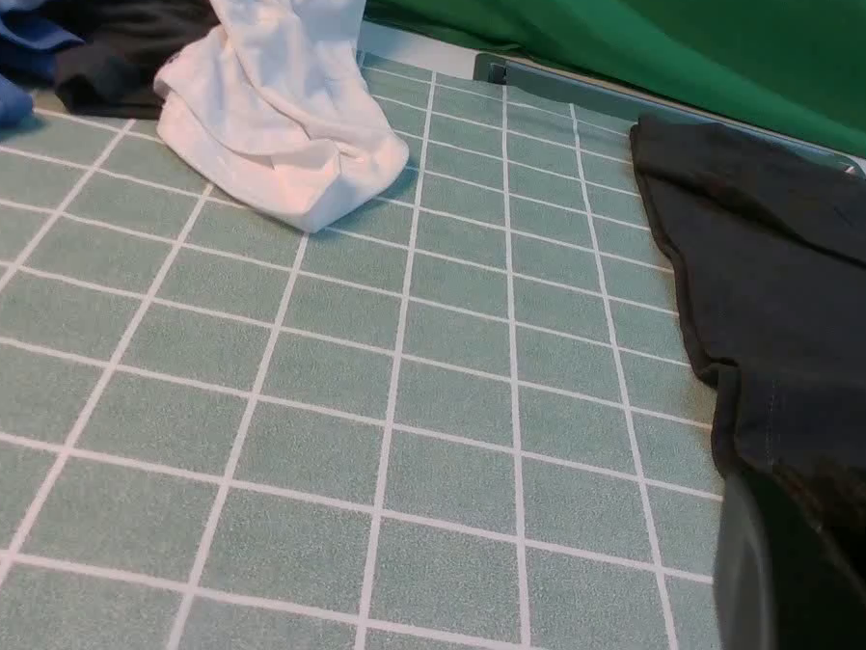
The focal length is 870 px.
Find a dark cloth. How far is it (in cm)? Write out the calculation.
Position in the image: (140, 14)
Opposite edges: (55, 71), (217, 21)
Span in the image = √((217 − 55)² + (71 − 21)²) = 170 px
Actual span ≈ 8.6 cm
Depth = focal length × actual span / span in the image = 870 × 8.6 / 170 = 44.0 cm
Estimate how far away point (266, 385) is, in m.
0.318
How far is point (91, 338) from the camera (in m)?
0.313
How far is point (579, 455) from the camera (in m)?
0.332
